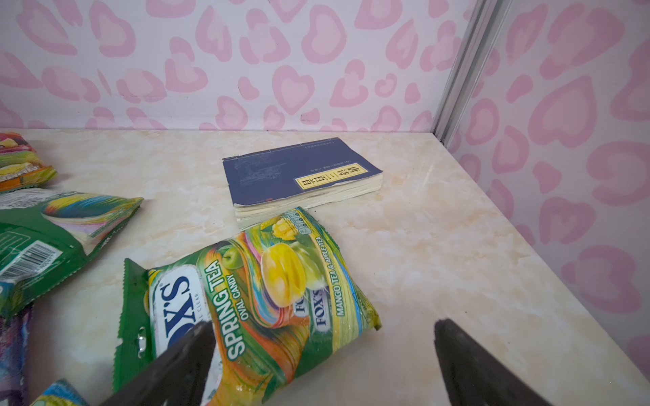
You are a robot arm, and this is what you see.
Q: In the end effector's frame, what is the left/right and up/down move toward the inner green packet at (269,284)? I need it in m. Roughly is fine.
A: left: 0.04 / down: 0.04
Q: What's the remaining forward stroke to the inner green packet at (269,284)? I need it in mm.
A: 68
